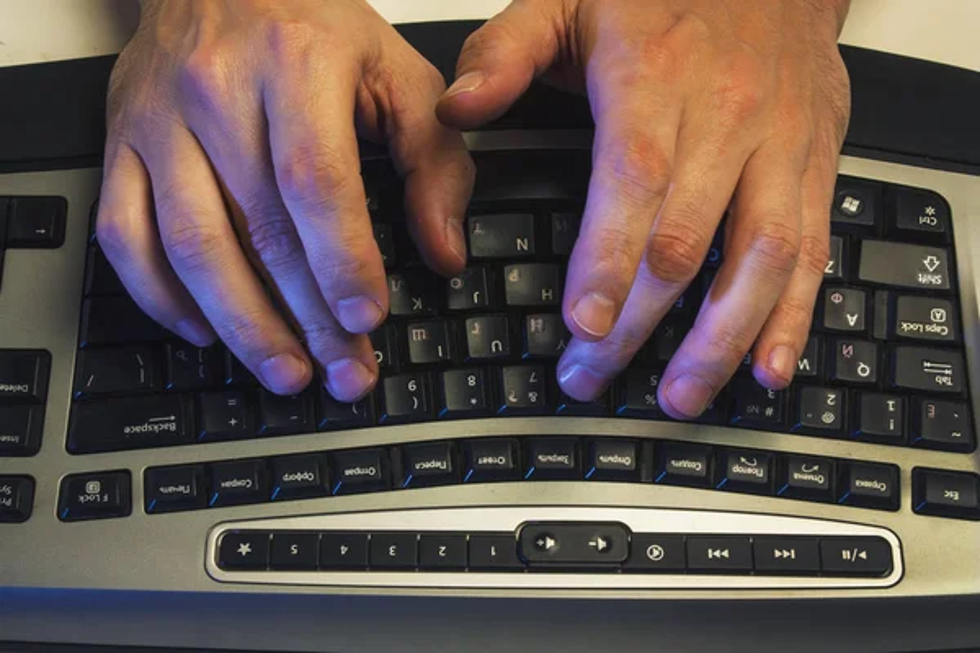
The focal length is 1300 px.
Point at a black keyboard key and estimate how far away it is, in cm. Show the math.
Location: (131, 423)
Opposite edges: (69, 430), (193, 417)
Size in pixels = sqrt((193 - 69)**2 + (430 - 417)**2) = 125 px
True size ~ 3.8 cm
Depth = focal length * true size / size in pixels = 1300 * 3.8 / 125 = 39.5 cm
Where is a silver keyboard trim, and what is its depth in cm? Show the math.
Location: (554, 580)
Opposite edges: (211, 546), (897, 546)
Size in pixels = 897 - 211 = 686 px
True size ~ 20.8 cm
Depth = focal length * true size / size in pixels = 1300 * 20.8 / 686 = 39.4 cm
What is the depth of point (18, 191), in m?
0.413
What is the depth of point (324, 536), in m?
0.394
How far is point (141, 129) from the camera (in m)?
0.403
